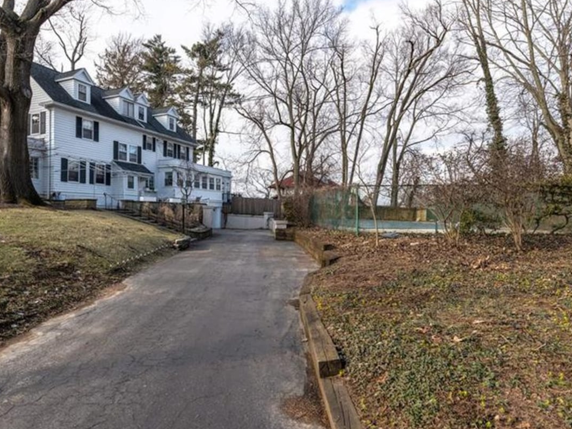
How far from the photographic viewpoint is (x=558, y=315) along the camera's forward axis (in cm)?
429

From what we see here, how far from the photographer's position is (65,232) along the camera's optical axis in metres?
9.74

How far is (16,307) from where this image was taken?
5.06m

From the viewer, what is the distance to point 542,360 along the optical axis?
10.6 feet

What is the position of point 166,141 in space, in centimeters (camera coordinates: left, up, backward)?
(901, 549, -2992)

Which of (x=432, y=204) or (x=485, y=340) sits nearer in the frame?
(x=485, y=340)

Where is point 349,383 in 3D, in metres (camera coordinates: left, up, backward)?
(-0.50, -1.34, -3.22)

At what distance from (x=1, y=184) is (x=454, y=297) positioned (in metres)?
15.0

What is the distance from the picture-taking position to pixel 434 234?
1049cm

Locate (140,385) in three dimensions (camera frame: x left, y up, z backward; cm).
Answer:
(122, -144, -331)

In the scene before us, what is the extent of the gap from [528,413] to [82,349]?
3.91 meters

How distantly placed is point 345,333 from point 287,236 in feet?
45.4

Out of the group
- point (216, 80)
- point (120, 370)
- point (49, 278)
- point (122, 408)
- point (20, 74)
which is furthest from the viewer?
point (216, 80)

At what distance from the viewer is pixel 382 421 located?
2.64 m

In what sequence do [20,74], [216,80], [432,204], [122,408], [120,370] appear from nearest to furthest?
[122,408] → [120,370] → [432,204] → [20,74] → [216,80]

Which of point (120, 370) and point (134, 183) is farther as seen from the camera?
point (134, 183)

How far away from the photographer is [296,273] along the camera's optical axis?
29.5 feet

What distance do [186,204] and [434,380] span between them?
55.0 feet

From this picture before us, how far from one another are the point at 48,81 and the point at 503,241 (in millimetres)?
23308

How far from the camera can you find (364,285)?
613cm

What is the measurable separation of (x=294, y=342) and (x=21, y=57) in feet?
47.5

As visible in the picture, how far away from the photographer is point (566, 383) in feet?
9.34

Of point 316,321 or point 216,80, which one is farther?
point 216,80
